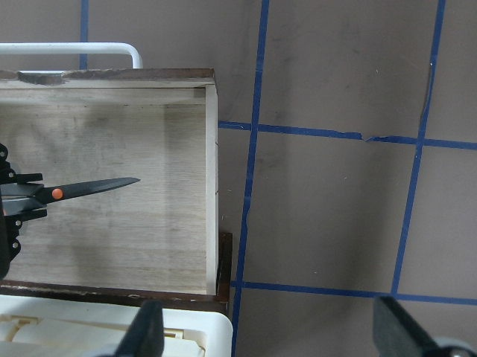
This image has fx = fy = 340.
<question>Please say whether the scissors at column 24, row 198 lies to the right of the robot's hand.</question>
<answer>no</answer>
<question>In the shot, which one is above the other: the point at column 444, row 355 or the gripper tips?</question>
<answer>the gripper tips</answer>
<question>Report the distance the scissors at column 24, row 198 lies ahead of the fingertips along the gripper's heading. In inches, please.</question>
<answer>6.3 in</answer>
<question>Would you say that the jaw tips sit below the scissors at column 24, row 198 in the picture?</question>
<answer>yes</answer>
